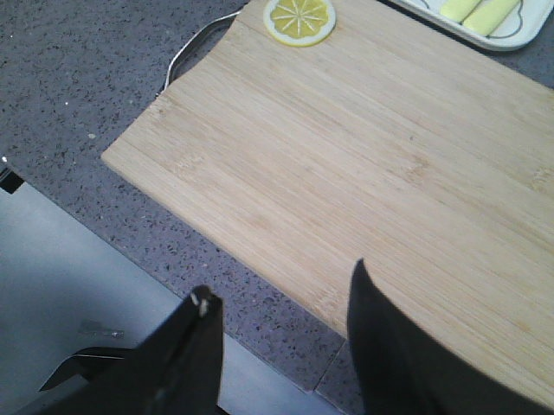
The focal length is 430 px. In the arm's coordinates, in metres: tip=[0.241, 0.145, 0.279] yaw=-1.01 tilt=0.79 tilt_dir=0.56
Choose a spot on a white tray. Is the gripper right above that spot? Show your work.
White tray: pixel (520, 28)
Going straight down, the gripper lands at: (285, 359)
Gap right in the picture ~ 0.203 m
Gap up in the picture ~ 0.256 m
Picture right, in the arm's axes = (cos(yaw), sin(yaw)) = (cos(-1.01), sin(-1.01)) = (0.532, -0.847)
Picture up, in the arm's axes = (-sin(yaw), cos(yaw)) = (0.847, 0.532)
Move = gap right * picture right + gap up * picture up = 0.203 * (0.532, -0.847) + 0.256 * (0.847, 0.532) = (0.325, -0.036) m
New position = tip + move = (0.241, 0.145) + (0.325, -0.036) = (0.566, 0.109) m
Distance to move = sqrt(0.325**2 + (-0.036)**2) = 0.327 m
Lined up (within 0.02 m)? 0.327 >= 0.02, so no
